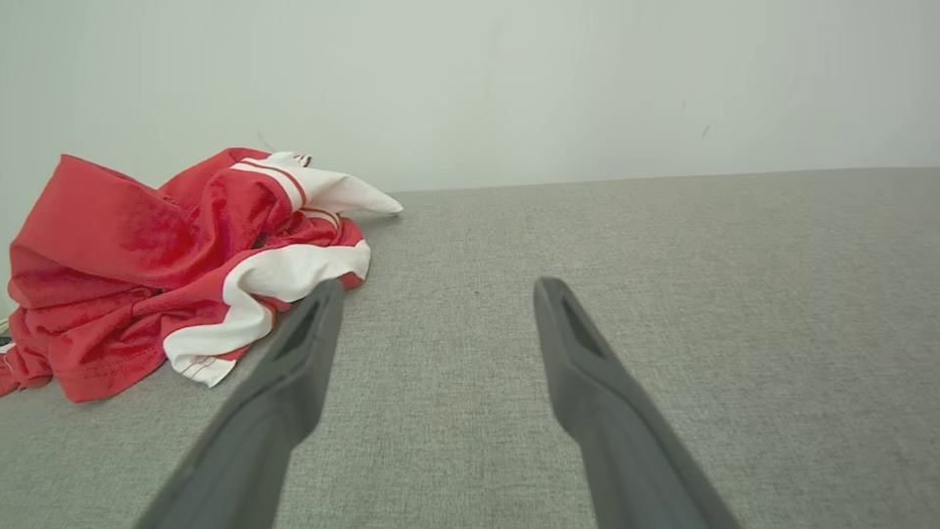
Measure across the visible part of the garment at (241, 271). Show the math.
Physical size ≈ 19.8 cm
Endpoints: (11, 281), (368, 266)
Size in pixels = √((368 − 11)² + (281 − 266)²) = 357 px
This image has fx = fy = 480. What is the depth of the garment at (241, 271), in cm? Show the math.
Depth = focal length × physical size ÷ size in pixels = 480 × 19.8 ÷ 357 = 26.6 cm
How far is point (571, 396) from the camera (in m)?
0.081
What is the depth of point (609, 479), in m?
0.067
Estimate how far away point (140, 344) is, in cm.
27.4
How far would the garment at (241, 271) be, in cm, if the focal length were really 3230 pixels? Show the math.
Depth = focal length × physical size ÷ size in pixels = 3230 × 19.8 ÷ 357 = 179.1 cm
